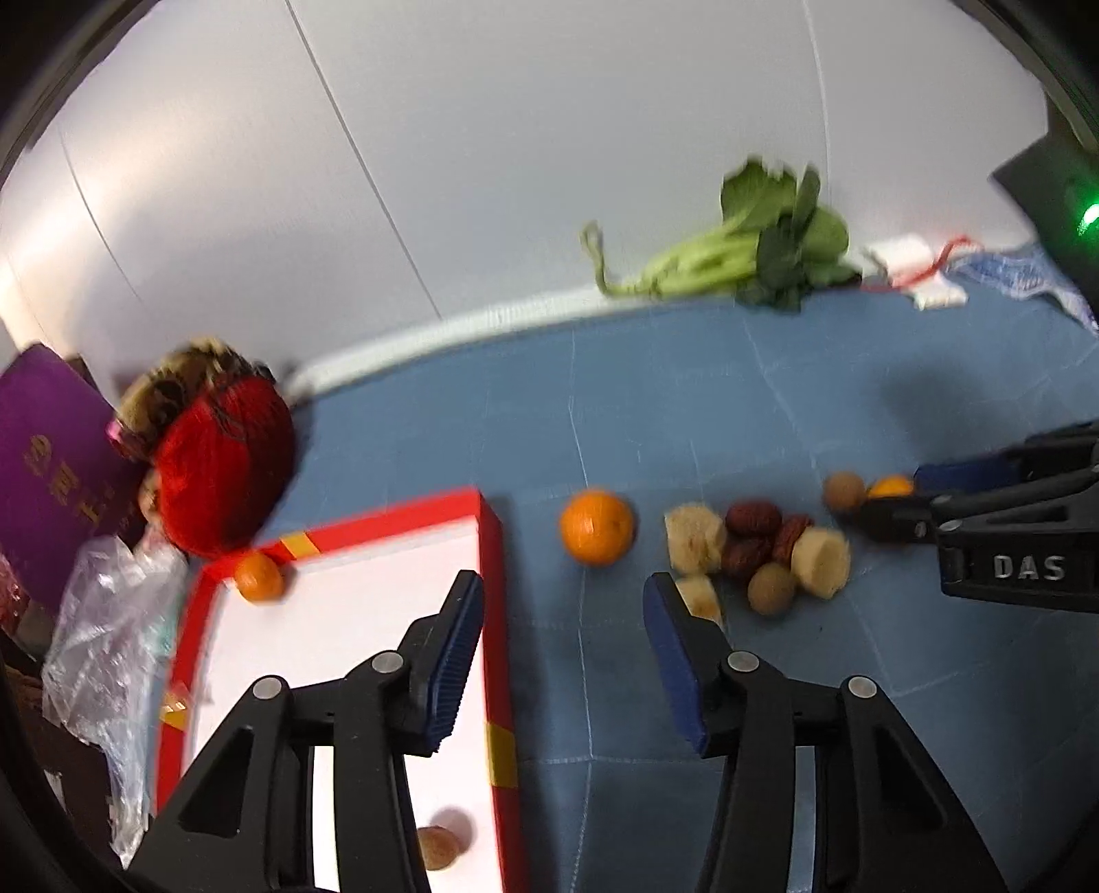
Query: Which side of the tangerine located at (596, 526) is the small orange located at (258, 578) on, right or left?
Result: Left.
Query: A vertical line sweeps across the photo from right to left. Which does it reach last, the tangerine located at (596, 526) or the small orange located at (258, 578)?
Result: The small orange.
